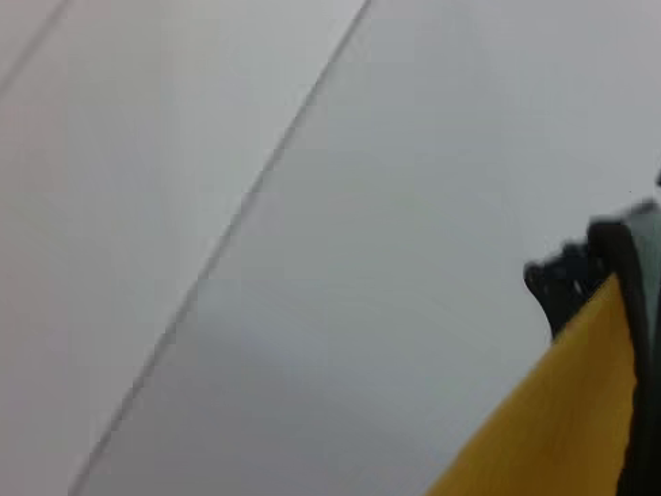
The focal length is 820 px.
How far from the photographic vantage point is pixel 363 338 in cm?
84.0

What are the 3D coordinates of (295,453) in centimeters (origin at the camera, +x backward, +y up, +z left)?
(-79.6, -19.9, 3.3)

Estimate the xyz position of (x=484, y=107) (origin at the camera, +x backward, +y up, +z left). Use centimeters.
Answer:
(-93.4, 15.8, -17.2)

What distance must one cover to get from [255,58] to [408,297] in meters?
0.286

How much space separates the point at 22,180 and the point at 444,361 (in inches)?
17.63

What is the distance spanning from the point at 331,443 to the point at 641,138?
48.1cm

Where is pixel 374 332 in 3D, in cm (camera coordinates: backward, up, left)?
(-84.2, -8.7, -4.5)

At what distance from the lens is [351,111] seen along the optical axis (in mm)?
922

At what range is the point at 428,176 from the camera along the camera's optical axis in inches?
35.57

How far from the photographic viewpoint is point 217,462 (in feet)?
2.584

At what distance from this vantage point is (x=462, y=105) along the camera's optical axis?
3.063 feet

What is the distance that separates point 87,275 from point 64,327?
0.047 metres

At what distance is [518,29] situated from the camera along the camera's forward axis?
96.9 cm

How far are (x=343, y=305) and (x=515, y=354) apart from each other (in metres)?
0.181

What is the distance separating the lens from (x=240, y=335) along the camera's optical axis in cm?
83.1

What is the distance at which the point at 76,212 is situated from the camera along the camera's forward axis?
0.649 meters

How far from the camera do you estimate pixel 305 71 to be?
0.912 m

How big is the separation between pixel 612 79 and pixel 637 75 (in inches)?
1.14
